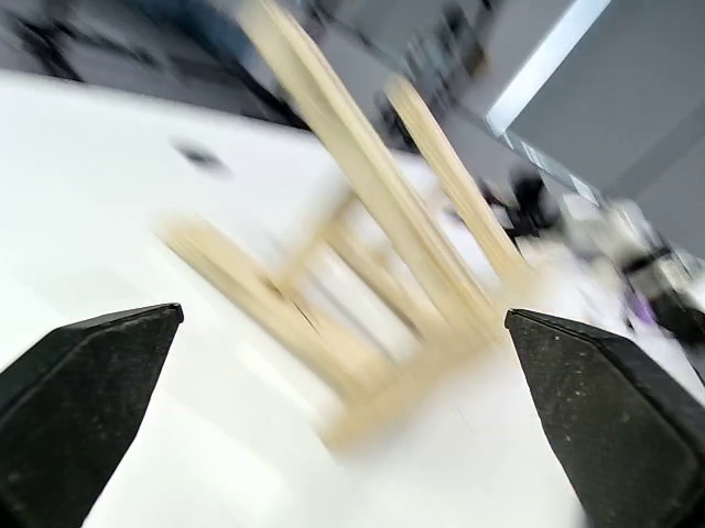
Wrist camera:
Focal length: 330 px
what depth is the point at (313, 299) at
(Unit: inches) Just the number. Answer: 13.1
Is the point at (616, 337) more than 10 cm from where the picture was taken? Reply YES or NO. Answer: NO
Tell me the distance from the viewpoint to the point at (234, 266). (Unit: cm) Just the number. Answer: 30.5
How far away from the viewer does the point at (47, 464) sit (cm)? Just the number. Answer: 5.4
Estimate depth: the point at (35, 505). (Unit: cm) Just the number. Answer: 5.1
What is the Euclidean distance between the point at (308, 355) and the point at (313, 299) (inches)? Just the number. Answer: 2.8
